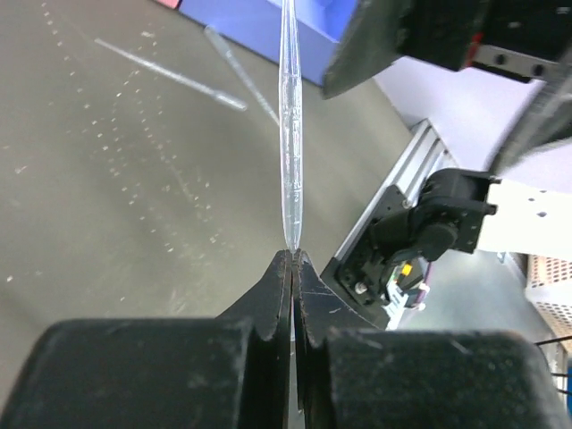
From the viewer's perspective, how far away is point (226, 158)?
36.6 centimetres

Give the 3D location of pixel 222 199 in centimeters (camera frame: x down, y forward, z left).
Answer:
(-1.5, 34.9, 6.7)

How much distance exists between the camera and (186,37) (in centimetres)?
37.6

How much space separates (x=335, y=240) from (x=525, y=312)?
1.683 feet

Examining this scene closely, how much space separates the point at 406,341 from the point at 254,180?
1.160ft

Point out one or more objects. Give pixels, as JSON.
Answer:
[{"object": "long thin clear plastic pipette", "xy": [290, 134]}]

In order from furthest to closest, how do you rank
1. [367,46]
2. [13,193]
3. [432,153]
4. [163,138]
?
[432,153]
[163,138]
[13,193]
[367,46]

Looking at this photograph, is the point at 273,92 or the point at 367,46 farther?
the point at 273,92

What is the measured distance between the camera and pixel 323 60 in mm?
441

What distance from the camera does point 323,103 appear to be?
0.489 m

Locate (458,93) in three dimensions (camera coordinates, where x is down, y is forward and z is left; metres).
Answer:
(-0.213, 0.606, -0.293)

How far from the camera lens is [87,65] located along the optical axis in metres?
0.303

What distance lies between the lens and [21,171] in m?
0.253

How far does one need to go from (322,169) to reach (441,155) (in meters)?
0.330

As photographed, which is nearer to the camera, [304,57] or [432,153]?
[304,57]

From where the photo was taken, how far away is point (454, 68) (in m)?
0.203

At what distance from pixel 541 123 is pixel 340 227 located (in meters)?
0.320

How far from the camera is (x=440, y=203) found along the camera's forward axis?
0.352m
